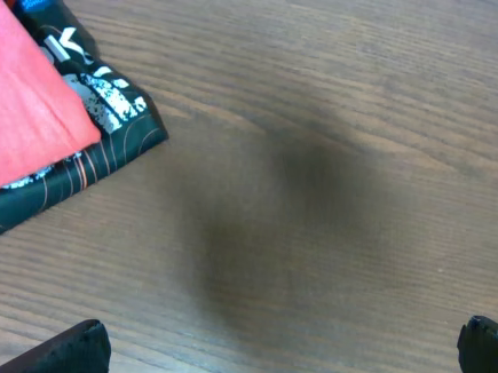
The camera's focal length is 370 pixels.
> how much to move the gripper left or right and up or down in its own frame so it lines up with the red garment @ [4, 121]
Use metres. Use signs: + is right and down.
[-0.158, -0.024]
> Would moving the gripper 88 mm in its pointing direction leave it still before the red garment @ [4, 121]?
yep
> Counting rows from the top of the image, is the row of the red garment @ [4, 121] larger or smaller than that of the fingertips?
smaller
